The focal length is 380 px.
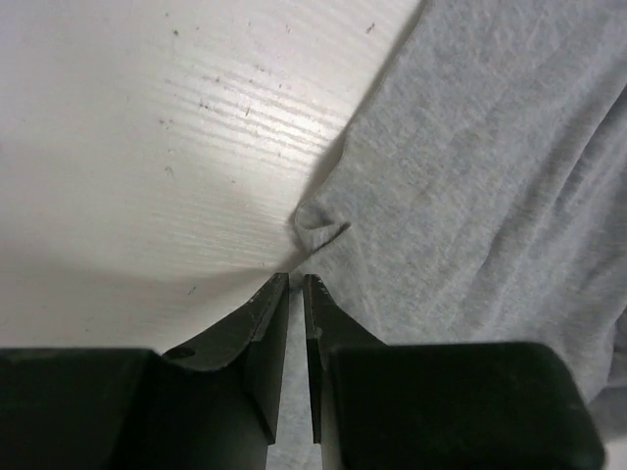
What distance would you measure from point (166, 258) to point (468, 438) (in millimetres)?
128

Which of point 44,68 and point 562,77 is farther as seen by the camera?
point 562,77

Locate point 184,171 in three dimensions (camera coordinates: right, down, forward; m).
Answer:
(-0.044, -0.025, 0.137)

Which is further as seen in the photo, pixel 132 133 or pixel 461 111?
pixel 461 111

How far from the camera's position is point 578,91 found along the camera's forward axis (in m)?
0.207

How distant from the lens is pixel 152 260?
138 mm

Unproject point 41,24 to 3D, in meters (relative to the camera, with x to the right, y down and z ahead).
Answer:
(-0.077, -0.063, 0.111)

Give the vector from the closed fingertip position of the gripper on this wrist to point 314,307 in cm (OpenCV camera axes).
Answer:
(0.7, 0.2, -4.4)

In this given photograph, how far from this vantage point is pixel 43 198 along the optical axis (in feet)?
0.392

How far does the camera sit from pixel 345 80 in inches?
6.19

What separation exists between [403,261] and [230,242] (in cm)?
8.4

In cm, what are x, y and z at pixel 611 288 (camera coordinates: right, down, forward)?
(20.1, 3.2, 24.9)

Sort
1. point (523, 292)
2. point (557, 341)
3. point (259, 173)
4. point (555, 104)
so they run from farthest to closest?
point (557, 341)
point (523, 292)
point (555, 104)
point (259, 173)

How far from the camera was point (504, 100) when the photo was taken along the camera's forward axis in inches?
7.54

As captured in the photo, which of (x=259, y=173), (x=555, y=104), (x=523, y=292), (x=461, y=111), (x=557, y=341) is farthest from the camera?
(x=557, y=341)

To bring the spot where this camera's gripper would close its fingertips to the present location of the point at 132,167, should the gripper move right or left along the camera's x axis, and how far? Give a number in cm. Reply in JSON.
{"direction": "left", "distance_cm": 5.4}

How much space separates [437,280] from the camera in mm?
195

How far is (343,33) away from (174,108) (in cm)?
7.4

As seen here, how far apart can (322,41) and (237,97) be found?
4.2 cm

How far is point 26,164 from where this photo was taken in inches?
4.56

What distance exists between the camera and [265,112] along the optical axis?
14.5 cm

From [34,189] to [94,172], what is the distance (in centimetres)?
1.8

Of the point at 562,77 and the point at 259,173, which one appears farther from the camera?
the point at 562,77

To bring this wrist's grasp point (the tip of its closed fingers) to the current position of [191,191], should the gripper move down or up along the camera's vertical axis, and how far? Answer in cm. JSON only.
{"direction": "up", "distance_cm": 3.4}

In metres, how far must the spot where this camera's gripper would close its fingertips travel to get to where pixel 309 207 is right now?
0.033

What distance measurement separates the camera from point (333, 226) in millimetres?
165

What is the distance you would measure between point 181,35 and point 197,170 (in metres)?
0.045
